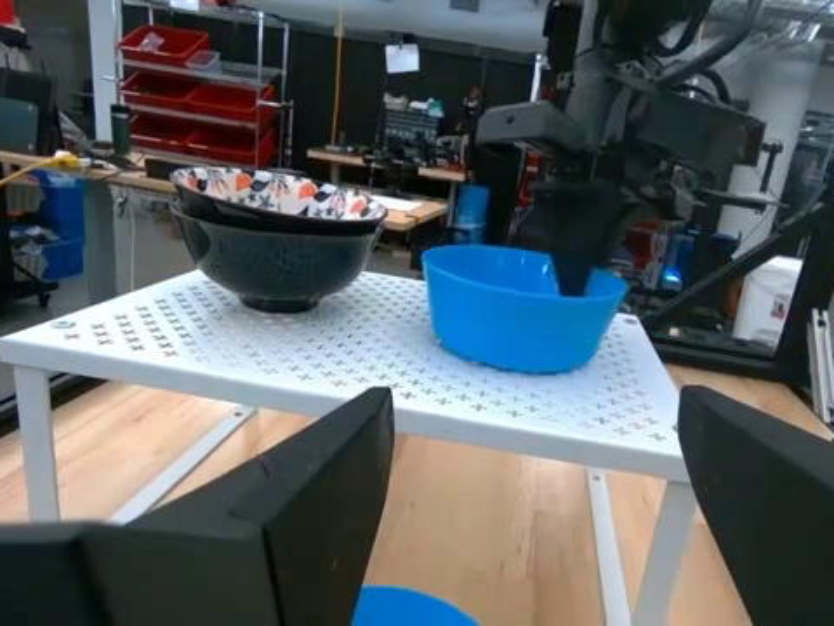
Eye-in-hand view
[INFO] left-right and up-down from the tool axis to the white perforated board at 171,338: 0.166 m left, 0.046 m down.
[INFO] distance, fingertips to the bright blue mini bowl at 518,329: 0.171 m.
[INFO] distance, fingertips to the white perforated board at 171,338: 0.231 m.
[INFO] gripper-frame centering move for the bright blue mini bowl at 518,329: 0.003 m right, 0.045 m down.
